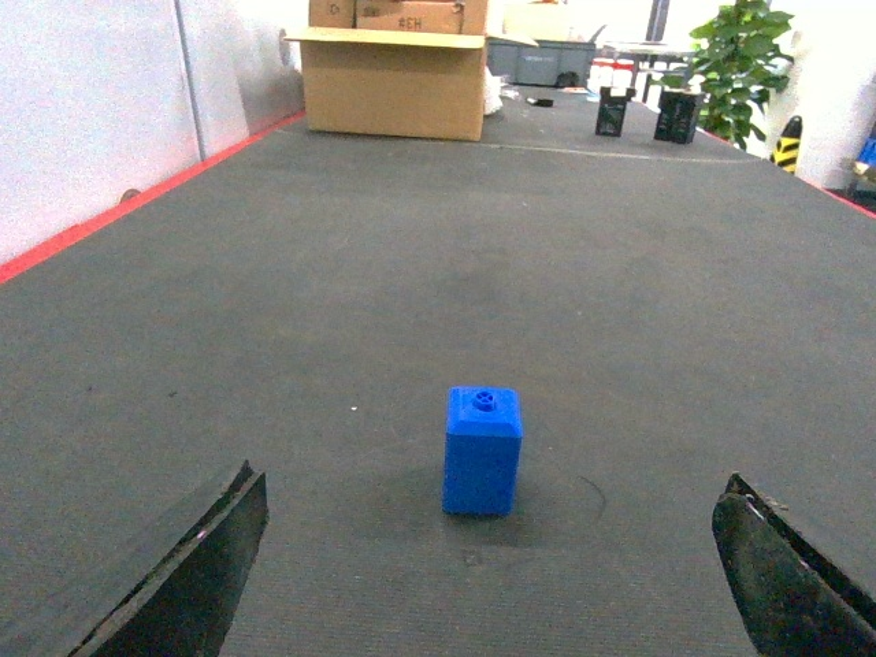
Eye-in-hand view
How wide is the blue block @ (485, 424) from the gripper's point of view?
0.043 m
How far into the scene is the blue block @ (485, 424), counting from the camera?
0.323 m
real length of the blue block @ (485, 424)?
0.082 m
